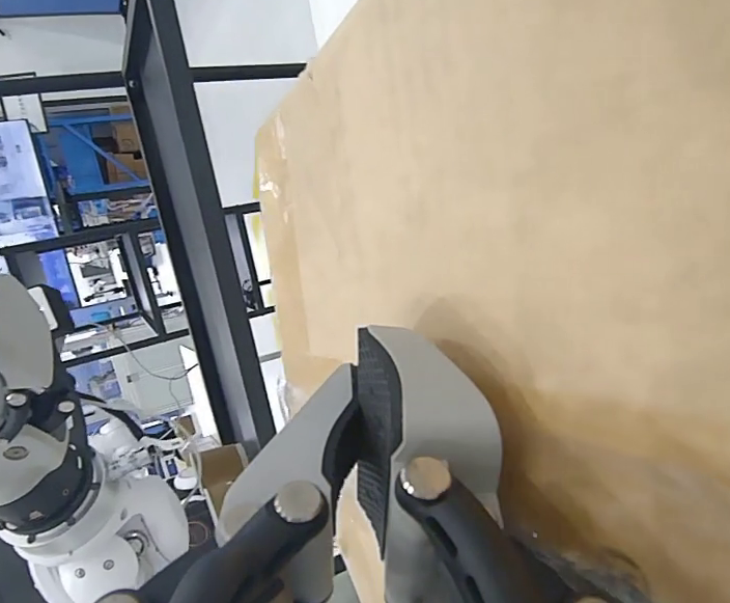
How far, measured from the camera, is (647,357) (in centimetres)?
6.4

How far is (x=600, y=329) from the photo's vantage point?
2.75 inches

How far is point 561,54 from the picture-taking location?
6.9 centimetres

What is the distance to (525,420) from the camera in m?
0.087

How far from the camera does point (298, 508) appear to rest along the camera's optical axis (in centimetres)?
7.7

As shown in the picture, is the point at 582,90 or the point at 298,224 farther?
the point at 298,224

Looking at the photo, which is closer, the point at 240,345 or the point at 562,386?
the point at 562,386

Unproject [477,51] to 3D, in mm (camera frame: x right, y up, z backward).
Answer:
(19, 41, -84)

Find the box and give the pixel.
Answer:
(716,154)

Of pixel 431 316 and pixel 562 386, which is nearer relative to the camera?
pixel 562 386

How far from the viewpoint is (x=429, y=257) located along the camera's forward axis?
0.107m

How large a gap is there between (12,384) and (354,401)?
0.216 metres

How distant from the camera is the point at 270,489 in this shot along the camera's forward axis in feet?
0.284

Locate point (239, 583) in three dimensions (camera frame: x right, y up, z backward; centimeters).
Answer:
(-1.7, -3.9, -6.6)

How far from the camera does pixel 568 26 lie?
2.64 inches

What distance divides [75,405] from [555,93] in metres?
0.291

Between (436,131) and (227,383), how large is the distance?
0.679 m
